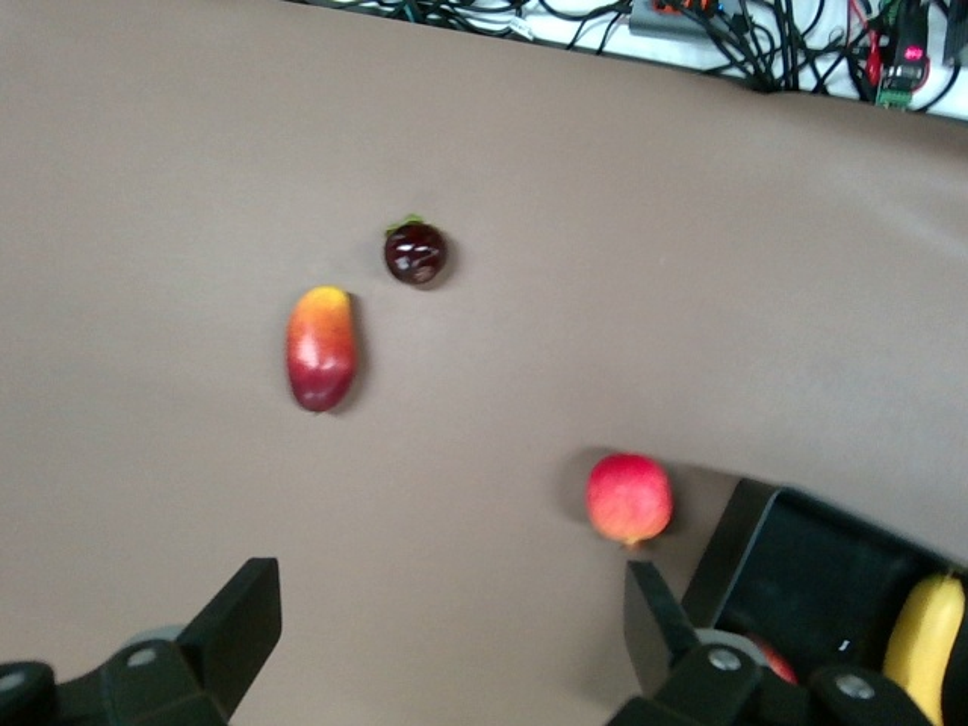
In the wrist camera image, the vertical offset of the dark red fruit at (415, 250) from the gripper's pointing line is fourteen centimetres up.
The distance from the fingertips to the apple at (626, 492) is thirty-six centimetres.
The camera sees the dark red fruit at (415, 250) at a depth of fifty-four centimetres.
